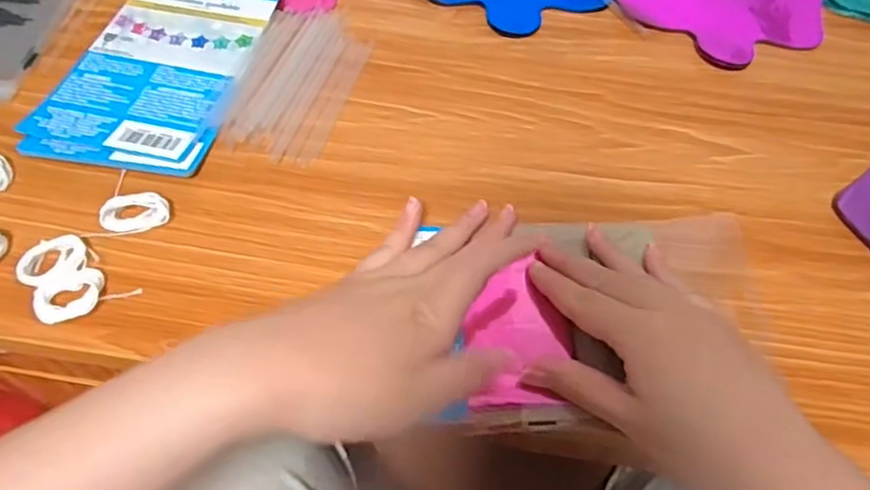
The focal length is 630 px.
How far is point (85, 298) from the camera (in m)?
0.340
